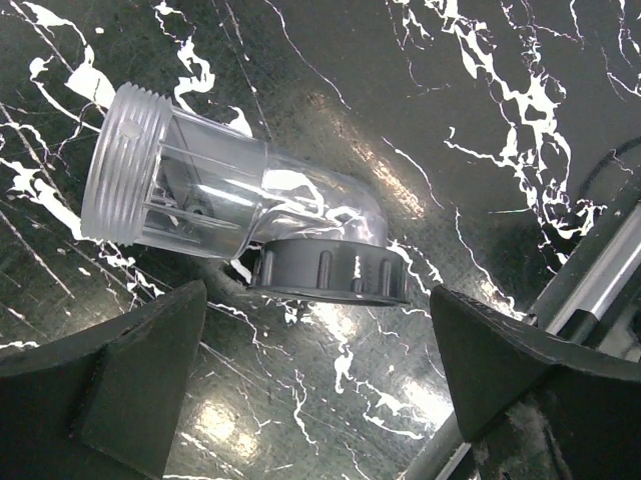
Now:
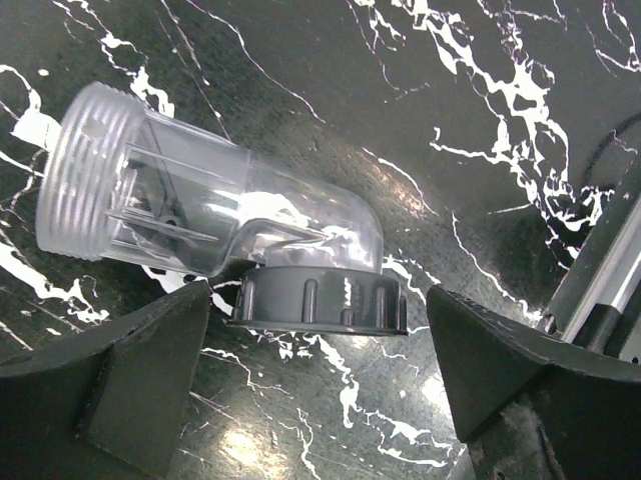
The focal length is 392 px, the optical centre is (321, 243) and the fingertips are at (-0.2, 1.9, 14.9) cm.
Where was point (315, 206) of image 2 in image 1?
[327, 194]
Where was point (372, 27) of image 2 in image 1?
[404, 25]
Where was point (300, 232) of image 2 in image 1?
[313, 219]
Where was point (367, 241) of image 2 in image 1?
[373, 226]
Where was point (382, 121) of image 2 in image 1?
[402, 114]
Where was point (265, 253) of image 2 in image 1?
[282, 233]
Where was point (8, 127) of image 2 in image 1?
[63, 78]
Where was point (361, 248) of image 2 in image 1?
[368, 231]
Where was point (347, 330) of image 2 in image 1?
[355, 298]
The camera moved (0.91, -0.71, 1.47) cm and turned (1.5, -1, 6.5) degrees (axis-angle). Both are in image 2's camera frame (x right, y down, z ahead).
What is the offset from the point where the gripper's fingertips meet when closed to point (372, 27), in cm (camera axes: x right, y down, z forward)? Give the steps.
Same point in image 1: (404, 25)
Lens distortion: small
With the camera's turn undone = (404, 25) rotated by (-1.5, 1, -6.5) degrees = (386, 29)
Shift in x = 386 − 372 = 14 px
Pixels from centre = 386 − 321 = 65 px
Depth = (focal length × move right − pixels from centre × move ahead) ÷ shift = (392 × 0.91 − 65 × 1.47) ÷ 14 = (356.72 − 95.55) ÷ 14 = 261.17 ÷ 14 = 18.7 cm
Right of the camera ≈ 2.4 cm
Down from the camera ≈ -10.5 cm
Offset = (right, down, depth) − fingertips = (2.4, -10.5, 18.7) − (-0.2, 1.9, 14.9) = (2.6, -12.4, 3.8) cm
Would the fingertips close on that exact spot? no
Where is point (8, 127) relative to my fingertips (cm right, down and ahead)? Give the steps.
Same point in image 1: (63, 78)
Lens distortion: small
With the camera's turn undone = (63, 78) rotated by (-1.5, 1, -6.5) degrees = (59, 121)
Shift in x = 59 − 8 = 51 px
Pixels from centre = 59 − 321 = -262 px
Depth = (focal length × move right − pixels from centre × move ahead) ÷ shift = (392 × 0.91 − (-262) × 1.47) ÷ 51 = (356.72 − (-385.14)) ÷ 51 = 741.86 ÷ 51 = 14.5 cm
Right of the camera ≈ -11.8 cm
Down from the camera ≈ -4.4 cm
Offset = (right, down, depth) − fingertips = (-11.8, -4.4, 14.5) − (-0.2, 1.9, 14.9) = (-11.6, -6.3, -0.4) cm
Would the fingertips close on that exact spot? no
